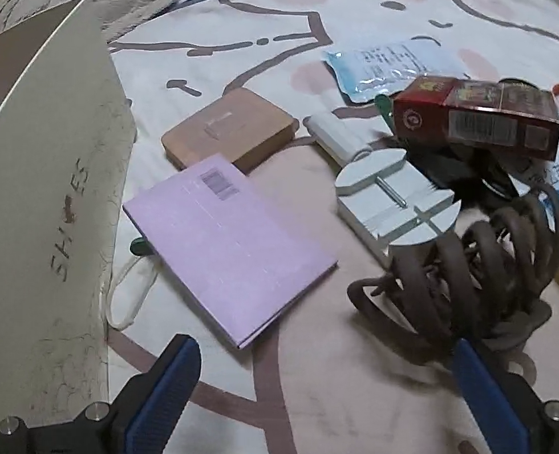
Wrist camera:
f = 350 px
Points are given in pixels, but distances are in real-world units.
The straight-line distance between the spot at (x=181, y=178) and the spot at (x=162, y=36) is 25.2 cm.
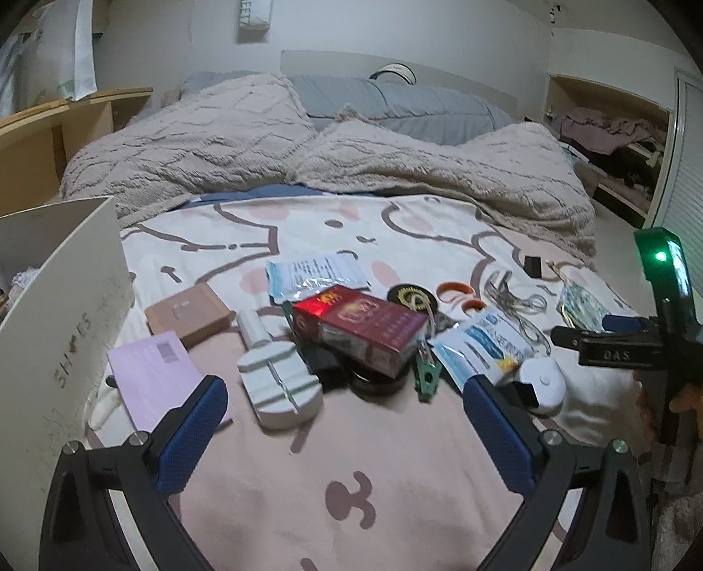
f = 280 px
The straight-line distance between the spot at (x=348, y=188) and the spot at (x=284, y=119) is 31.2 cm.
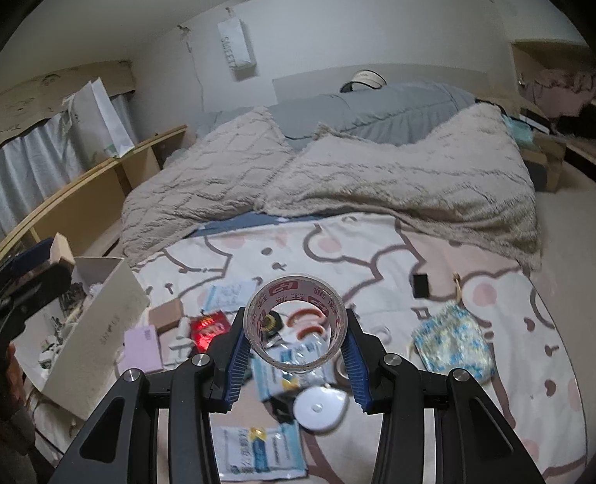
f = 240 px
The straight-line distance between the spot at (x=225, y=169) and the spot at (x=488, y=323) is 75.3 cm.
